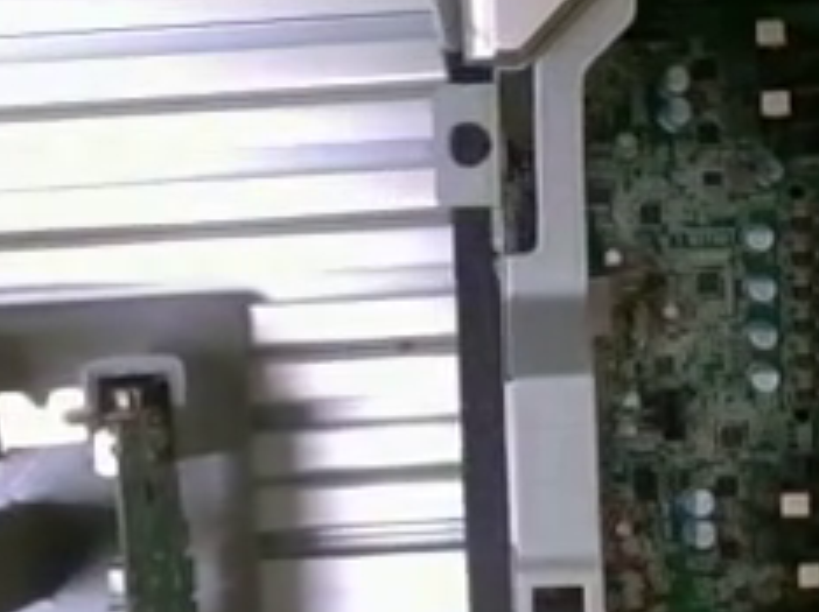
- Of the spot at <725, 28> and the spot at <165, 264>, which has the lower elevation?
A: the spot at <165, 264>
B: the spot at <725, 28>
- A
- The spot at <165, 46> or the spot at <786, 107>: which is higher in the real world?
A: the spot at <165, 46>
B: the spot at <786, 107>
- B
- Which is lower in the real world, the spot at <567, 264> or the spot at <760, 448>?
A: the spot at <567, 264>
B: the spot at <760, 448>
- B
